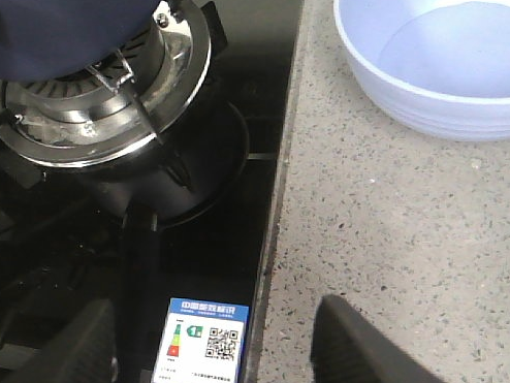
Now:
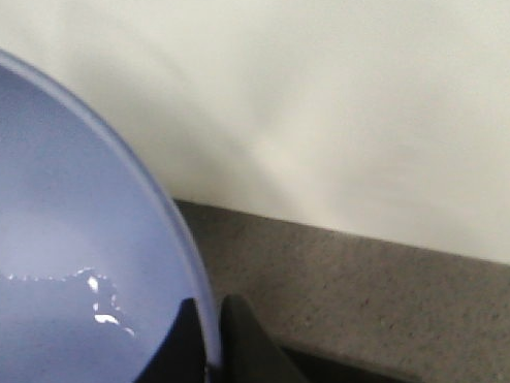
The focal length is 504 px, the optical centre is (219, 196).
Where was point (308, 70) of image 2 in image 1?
out of view
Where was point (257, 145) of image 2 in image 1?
out of view
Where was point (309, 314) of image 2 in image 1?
out of view
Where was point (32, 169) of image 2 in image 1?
out of view
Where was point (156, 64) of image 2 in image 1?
out of view
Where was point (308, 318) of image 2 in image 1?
out of view
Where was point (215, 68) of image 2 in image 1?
out of view
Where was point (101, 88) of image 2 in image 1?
out of view
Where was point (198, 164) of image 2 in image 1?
out of view
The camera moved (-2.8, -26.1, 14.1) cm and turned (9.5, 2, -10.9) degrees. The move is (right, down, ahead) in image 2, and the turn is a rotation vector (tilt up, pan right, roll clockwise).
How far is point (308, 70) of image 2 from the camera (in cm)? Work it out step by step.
Same point in image 1: out of view, so can't triangulate
Depth by eye: about 31.4 cm
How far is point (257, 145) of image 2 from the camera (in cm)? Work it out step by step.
Same point in image 1: out of view, so can't triangulate
Depth by eye: about 37.2 cm
